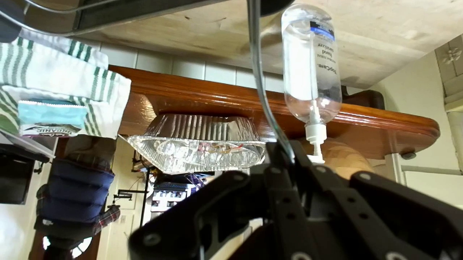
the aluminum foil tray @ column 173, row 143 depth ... 60.0 cm.
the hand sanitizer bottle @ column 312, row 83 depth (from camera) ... 43.0 cm.
